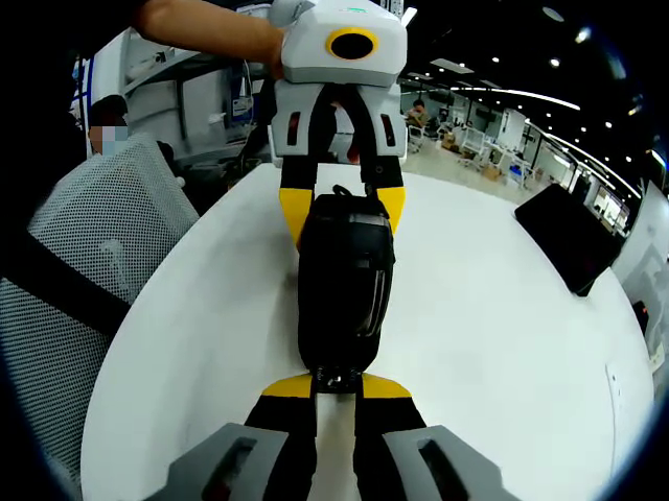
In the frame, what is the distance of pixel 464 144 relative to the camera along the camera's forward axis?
3.022m

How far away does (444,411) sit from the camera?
0.351 feet

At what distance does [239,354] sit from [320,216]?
0.104m

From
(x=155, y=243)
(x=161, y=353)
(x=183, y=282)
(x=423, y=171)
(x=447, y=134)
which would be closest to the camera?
(x=161, y=353)

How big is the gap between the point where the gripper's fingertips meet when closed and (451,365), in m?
0.077

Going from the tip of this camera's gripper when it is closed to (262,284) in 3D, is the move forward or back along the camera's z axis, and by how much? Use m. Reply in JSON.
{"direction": "forward", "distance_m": 0.053}

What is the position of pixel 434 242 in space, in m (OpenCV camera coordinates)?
(0.112, -0.027, 0.239)

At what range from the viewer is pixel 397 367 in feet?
0.429

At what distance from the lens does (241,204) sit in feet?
0.938

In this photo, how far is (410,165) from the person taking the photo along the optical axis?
98.63 inches

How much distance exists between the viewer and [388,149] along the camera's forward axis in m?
0.131

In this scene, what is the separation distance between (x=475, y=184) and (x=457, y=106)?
2786mm

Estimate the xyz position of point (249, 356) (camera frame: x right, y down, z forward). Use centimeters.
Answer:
(-5.8, 6.0, 12.8)

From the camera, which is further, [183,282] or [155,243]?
[155,243]

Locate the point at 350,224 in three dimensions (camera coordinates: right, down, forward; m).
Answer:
(0.005, -0.018, 0.095)

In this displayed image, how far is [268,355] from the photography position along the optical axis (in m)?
0.131

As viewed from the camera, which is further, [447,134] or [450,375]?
[447,134]

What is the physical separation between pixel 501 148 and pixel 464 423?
4.343 meters

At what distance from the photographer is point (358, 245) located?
0.093 meters

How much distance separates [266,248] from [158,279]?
12.2 cm

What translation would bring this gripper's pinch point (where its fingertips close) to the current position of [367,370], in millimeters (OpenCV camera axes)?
(15, 5, 4)

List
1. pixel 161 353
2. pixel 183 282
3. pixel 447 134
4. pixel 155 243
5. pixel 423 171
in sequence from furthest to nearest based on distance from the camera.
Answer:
pixel 447 134 > pixel 423 171 > pixel 155 243 > pixel 183 282 > pixel 161 353

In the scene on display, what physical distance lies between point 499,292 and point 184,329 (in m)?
0.293

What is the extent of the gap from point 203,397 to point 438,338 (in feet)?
0.554

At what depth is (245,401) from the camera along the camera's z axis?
0.106 metres

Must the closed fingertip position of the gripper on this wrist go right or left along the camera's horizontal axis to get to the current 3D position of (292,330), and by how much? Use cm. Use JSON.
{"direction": "left", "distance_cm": 3.6}

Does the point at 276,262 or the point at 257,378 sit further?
the point at 276,262
